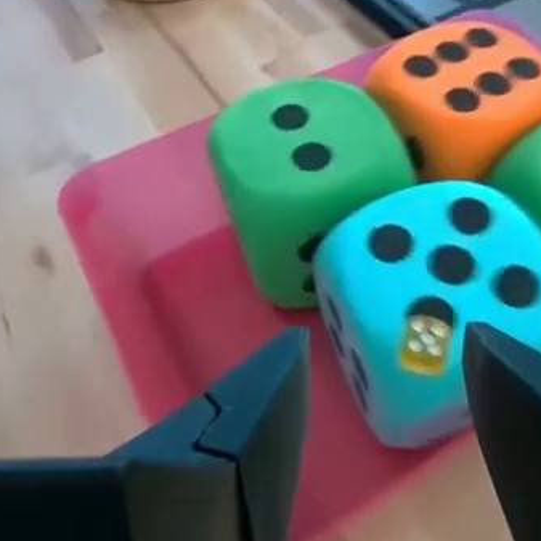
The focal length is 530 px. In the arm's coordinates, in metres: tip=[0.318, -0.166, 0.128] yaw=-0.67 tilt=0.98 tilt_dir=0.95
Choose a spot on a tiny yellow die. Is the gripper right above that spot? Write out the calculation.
Tiny yellow die: pixel (426, 347)
Where the gripper would land: (391, 496)
Gap right in the image ~ 0.012 m
Gap up in the image ~ 0.029 m
Image right, in the arm's axes = (cos(yaw), sin(yaw)) = (cos(-0.67), sin(-0.67)) = (0.784, -0.621)
Image up, in the arm's axes = (-sin(yaw), cos(yaw)) = (0.621, 0.784)
Move = gap right * image right + gap up * image up = 0.012 * (0.784, -0.621) + 0.029 * (0.621, 0.784) = (0.027, 0.015) m
New position = tip + move = (0.318, -0.166) + (0.027, 0.015) = (0.345, -0.151) m
Distance to move = sqrt(0.027**2 + 0.015**2) = 0.031 m
Lined up (within 0.02 m)? 0.031 >= 0.02, so no
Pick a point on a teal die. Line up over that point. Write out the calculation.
Teal die: pixel (455, 284)
Where the gripper would land: (391, 496)
Gap right in the image ~ 0.023 m
Gap up in the image ~ 0.051 m
Image right, in the arm's axes = (cos(yaw), sin(yaw)) = (cos(-0.67), sin(-0.67)) = (0.784, -0.621)
Image up, in the arm's axes = (-sin(yaw), cos(yaw)) = (0.621, 0.784)
Move = gap right * image right + gap up * image up = 0.023 * (0.784, -0.621) + 0.051 * (0.621, 0.784) = (0.050, 0.026) m
New position = tip + move = (0.318, -0.166) + (0.050, 0.026) = (0.368, -0.140) m
Distance to move = sqrt(0.050**2 + 0.026**2) = 0.056 m
Lined up before moving (within 0.02 m)? 0.056 >= 0.02, so no
